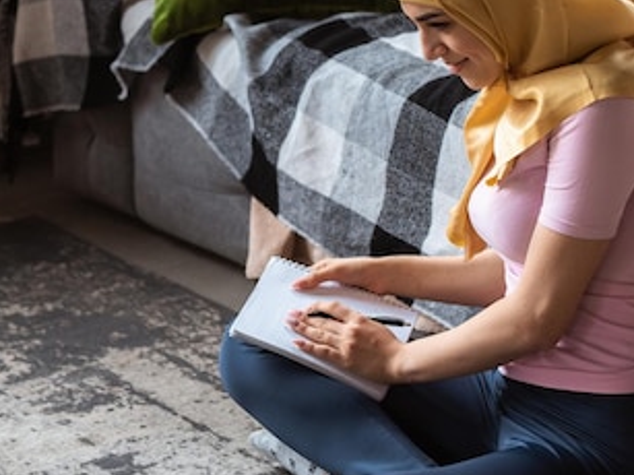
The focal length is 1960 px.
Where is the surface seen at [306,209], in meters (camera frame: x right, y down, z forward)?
(-0.02, -0.04, 3.15)

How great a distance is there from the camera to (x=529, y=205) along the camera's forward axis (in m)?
2.38

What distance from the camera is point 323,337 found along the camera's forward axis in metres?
2.51

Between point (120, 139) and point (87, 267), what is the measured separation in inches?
11.4

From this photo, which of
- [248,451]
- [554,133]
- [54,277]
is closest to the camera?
[554,133]

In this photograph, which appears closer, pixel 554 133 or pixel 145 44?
pixel 554 133

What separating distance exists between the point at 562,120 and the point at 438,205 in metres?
0.60

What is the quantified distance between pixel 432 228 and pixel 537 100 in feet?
1.96

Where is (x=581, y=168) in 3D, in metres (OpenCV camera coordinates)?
(0.31, -0.08, 2.26)

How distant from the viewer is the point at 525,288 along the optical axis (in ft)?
7.63

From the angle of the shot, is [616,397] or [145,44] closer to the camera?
[616,397]

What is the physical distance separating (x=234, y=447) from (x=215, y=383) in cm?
24

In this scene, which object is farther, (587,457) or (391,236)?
(391,236)

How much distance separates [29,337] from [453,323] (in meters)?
0.78

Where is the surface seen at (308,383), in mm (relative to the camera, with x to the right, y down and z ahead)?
(-11, 189, 2541)

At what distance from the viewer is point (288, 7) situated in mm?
3440

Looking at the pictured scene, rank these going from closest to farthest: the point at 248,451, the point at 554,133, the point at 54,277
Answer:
1. the point at 554,133
2. the point at 248,451
3. the point at 54,277

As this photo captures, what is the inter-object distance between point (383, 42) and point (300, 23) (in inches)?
8.5

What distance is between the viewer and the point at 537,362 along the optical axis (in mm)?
2426

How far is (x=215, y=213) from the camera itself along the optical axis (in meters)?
3.47

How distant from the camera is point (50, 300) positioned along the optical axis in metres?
3.38

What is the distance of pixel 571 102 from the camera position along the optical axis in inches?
89.8

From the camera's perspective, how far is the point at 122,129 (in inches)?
145
